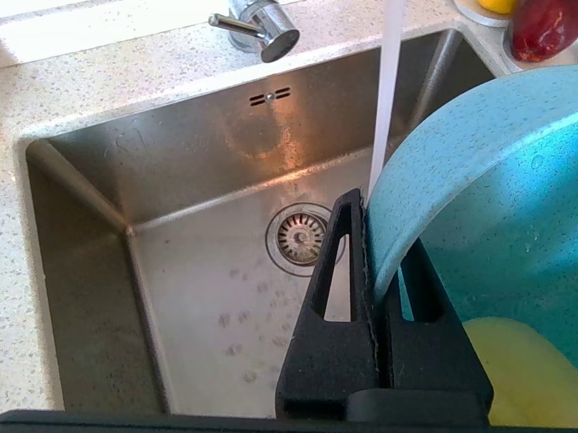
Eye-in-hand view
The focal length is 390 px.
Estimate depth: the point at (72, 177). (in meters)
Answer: Approx. 0.484 meters.
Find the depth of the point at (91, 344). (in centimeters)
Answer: Approx. 39.4 centimeters.
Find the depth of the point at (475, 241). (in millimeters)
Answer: Approx. 166 millimeters.
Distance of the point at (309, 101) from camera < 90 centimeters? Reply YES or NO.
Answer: YES.
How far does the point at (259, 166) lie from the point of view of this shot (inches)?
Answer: Approx. 23.5 inches.
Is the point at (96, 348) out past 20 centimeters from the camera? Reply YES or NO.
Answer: YES.
